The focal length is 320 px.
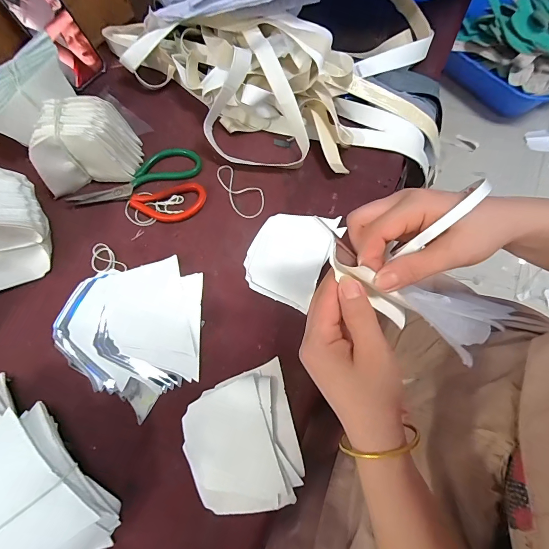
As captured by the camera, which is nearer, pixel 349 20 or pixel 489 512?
pixel 489 512

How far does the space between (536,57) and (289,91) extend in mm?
1385

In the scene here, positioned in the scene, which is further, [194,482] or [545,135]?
[545,135]

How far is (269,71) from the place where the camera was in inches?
16.14

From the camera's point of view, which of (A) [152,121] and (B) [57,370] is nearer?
(B) [57,370]

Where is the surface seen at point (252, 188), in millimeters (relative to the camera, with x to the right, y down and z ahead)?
(-30, -120, 442)

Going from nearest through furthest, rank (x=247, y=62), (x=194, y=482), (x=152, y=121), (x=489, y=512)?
1. (x=489, y=512)
2. (x=194, y=482)
3. (x=247, y=62)
4. (x=152, y=121)

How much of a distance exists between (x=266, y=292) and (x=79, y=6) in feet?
1.790

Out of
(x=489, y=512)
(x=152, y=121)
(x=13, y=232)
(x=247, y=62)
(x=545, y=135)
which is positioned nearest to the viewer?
(x=489, y=512)

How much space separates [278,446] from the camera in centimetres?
33.2

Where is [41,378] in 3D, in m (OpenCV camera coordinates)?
(-0.264, 0.118, 0.362)

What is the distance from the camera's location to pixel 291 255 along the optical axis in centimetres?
40.3

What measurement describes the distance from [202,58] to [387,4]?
0.327m

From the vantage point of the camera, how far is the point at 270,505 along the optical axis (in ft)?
1.038

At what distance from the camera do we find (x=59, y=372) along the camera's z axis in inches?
14.41

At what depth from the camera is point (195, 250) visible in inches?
16.37

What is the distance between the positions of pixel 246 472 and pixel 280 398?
0.078 metres

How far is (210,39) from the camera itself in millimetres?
453

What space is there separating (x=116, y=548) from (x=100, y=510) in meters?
0.050

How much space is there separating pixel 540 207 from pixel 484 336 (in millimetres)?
110

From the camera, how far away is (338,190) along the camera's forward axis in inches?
17.44

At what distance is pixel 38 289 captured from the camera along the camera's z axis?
40.8cm

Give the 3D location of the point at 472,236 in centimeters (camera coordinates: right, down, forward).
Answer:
(13.8, -2.6, 22.3)
